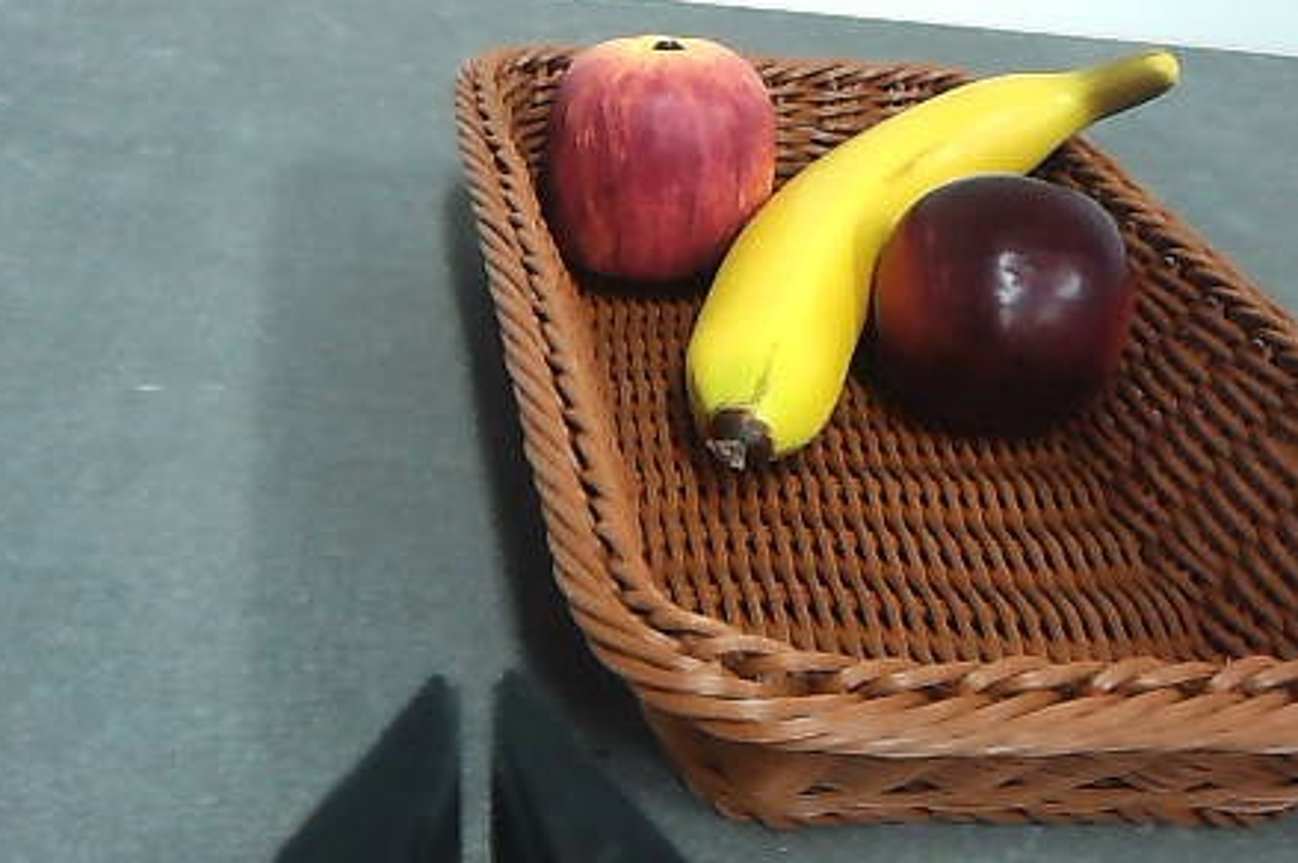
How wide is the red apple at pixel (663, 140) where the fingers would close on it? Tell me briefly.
Around 6.5 cm, I'd say.
